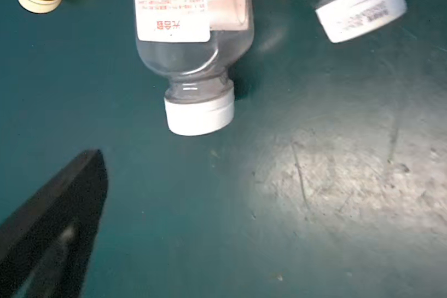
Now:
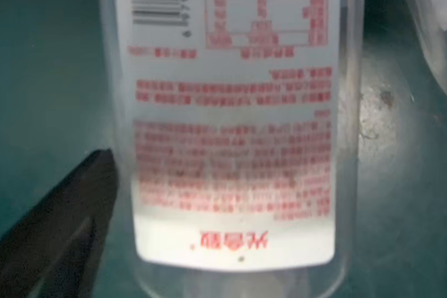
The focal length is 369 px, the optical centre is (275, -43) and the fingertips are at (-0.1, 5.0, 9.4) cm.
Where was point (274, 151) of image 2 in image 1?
out of view
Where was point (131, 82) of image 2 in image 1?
out of view
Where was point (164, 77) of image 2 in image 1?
out of view
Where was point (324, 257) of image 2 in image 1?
[205, 38]
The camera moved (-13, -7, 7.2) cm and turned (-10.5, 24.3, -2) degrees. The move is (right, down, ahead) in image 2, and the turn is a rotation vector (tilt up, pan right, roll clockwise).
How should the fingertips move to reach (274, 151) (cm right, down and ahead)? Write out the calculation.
Match in image 1: out of view, so can't triangulate
Depth ≈ 8.9 cm
Right of the camera ≈ 0.0 cm
Down from the camera ≈ 4.4 cm
From the fingertips = (right, down, depth) - fingertips = (0.0, 4.4, 8.9) - (-0.1, 5.0, 9.4) = (0.1, -0.6, -0.5) cm
Would closing now pinch that exact spot? yes
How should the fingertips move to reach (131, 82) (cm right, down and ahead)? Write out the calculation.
Match in image 1: out of view, so can't triangulate
Depth ≈ 8.8 cm
Right of the camera ≈ -3.5 cm
Down from the camera ≈ 2.8 cm
From the fingertips = (right, down, depth) - fingertips = (-3.5, 2.8, 8.8) - (-0.1, 5.0, 9.4) = (-3.4, -2.2, -0.6) cm
Would closing now pinch that exact spot? no
